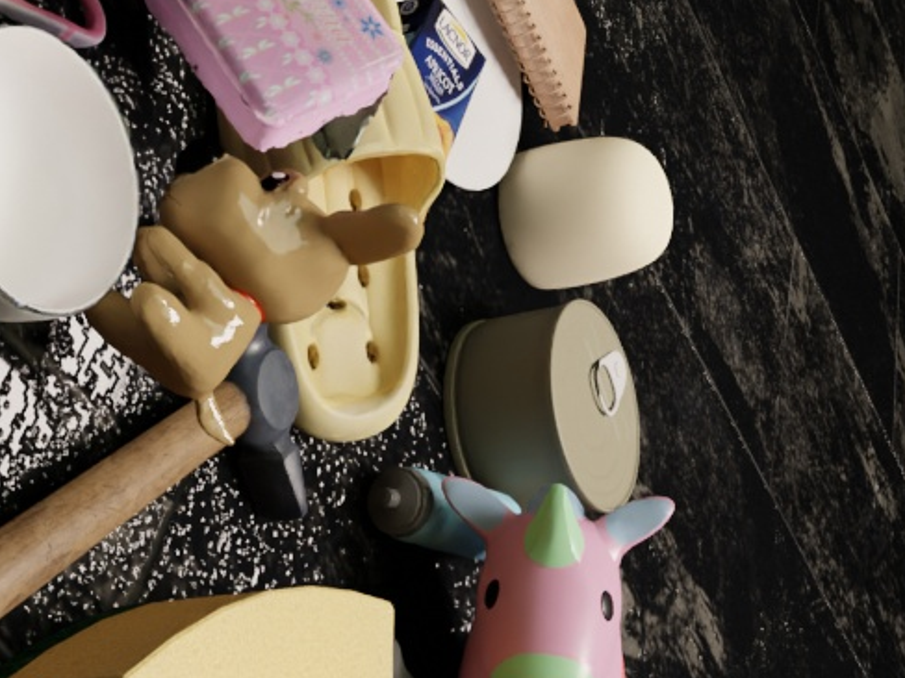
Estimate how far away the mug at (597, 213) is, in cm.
116.0
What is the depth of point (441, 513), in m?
0.920
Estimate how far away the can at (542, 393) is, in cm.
104.2
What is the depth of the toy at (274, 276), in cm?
71.5
